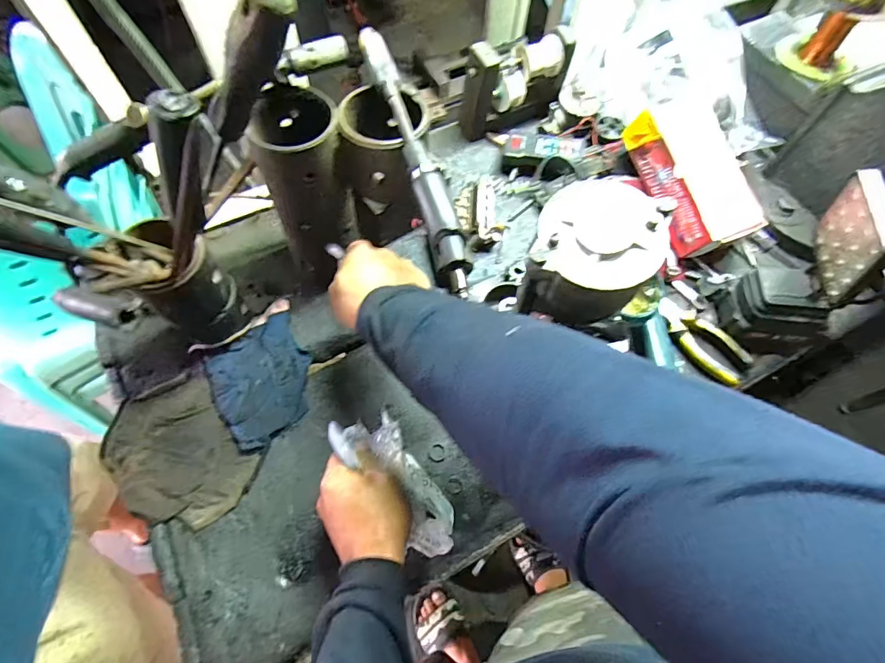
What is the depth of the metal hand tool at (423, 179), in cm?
40.4
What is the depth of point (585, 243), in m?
0.27
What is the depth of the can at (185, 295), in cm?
49.0
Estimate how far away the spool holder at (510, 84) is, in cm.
68.0
